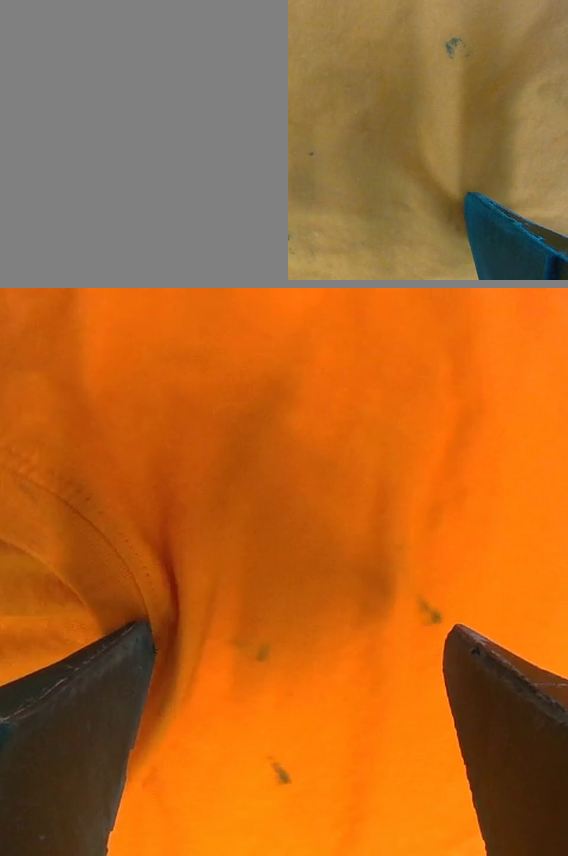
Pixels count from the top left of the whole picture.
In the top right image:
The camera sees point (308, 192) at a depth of 15.4 centimeters.
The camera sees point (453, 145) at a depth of 14.9 centimeters.
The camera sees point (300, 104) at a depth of 14.5 centimeters.
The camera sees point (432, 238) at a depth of 15.8 centimeters.
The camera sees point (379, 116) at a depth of 14.6 centimeters.
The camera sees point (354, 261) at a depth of 16.1 centimeters.
